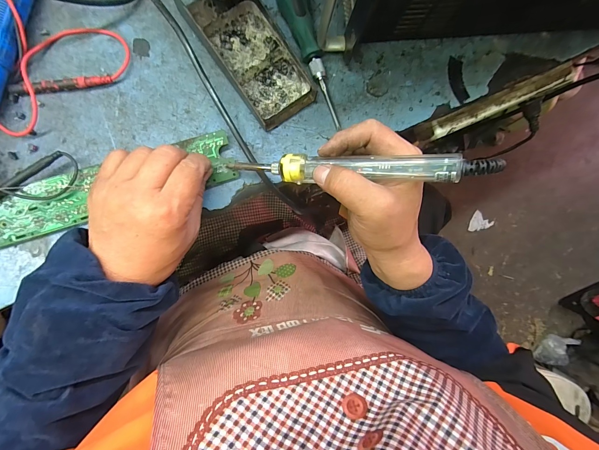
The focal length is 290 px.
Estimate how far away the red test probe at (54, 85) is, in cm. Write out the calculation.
Opposite edges: (7, 90), (114, 80)
True size parallel to the image plane ≈ 11.0 cm
Apparent size = sqrt((114 - 7)^2 + (90 - 80)^2) = 107 px
Depth = focal length * true size / apparent size = 290 * 11.0 / 107 = 29.8 cm
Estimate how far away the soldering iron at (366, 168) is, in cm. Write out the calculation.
Opposite edges: (227, 168), (505, 168)
True size parallel to the image plane ≈ 23.7 cm
Apparent size = 505 - 227 = 278 px
Depth = focal length * true size / apparent size = 290 * 23.7 / 278 = 24.7 cm
